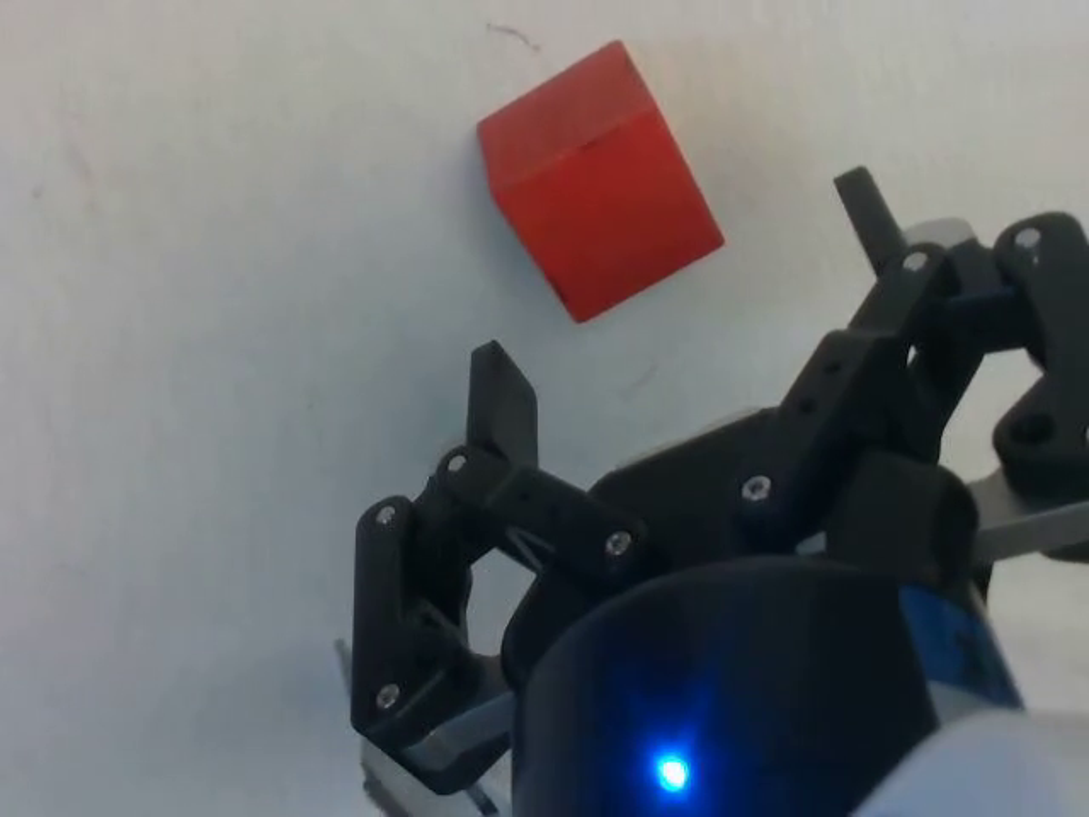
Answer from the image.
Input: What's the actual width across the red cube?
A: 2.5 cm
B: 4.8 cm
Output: B
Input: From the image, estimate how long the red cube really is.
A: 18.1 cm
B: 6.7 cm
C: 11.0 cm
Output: B
